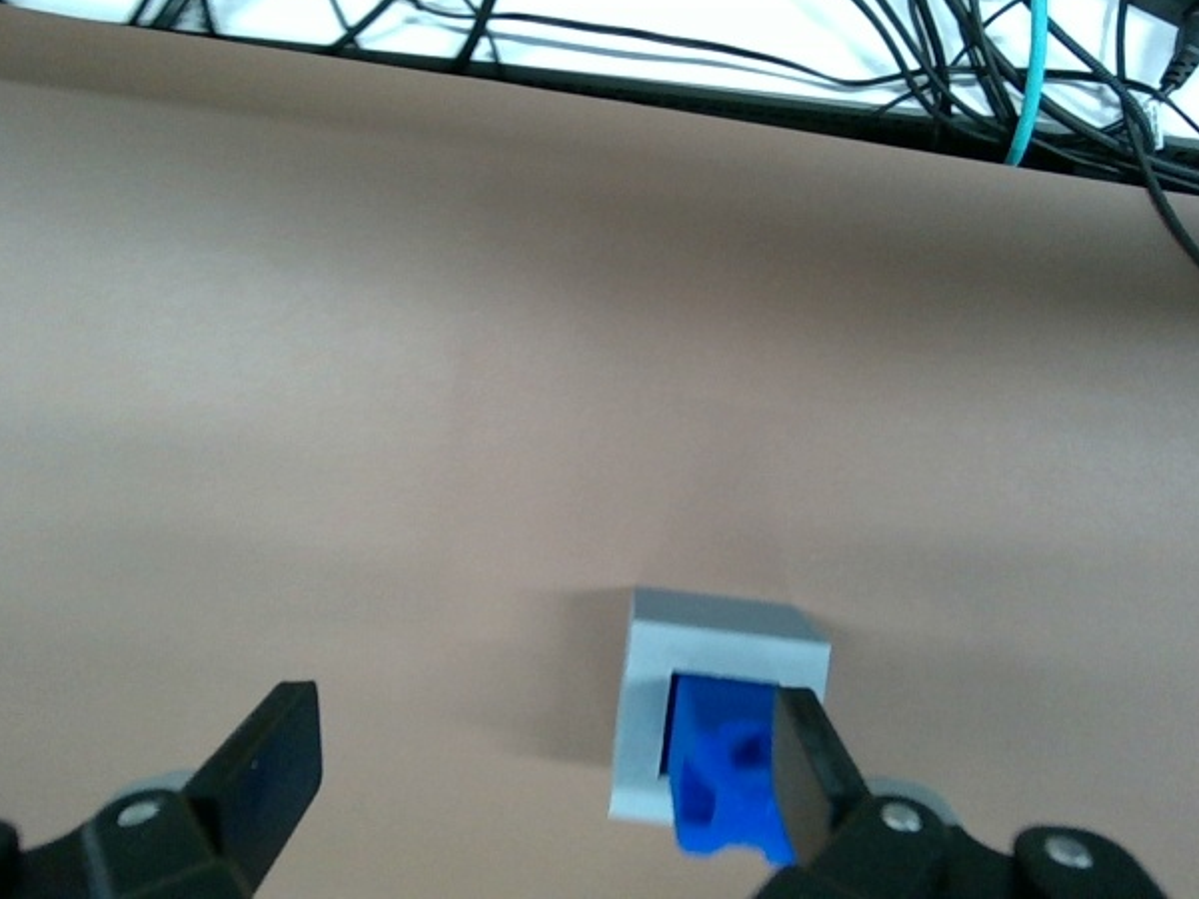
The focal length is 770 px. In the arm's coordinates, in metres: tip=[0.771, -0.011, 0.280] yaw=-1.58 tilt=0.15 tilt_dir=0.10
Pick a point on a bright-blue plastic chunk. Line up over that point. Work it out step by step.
Bright-blue plastic chunk: pixel (722, 718)
Going straight down, the gripper lands at: (603, 528)
Offset right in the image: about 0.050 m
Offset up in the image: about -0.062 m
Image right, in the arm's axes = (cos(yaw), sin(yaw)) = (cos(-1.58), sin(-1.58)) = (-0.009, -1.000)
Image up, in the arm's axes = (-sin(yaw), cos(yaw)) = (1.000, -0.009)
Move = offset right * image right + offset up * image up = 0.050 * (-0.009, -1.000) + (-0.062) * (1.000, -0.009) = (-0.062, -0.049) m
Goal = tip + move = (0.771, -0.011) + (-0.062, -0.049) = (0.709, -0.060) m
Length of the move = sqrt((-0.062)^2 + (-0.049)^2) = 0.079 m
Lined up already (within 0.02 m)? 0.079 >= 0.02, so no
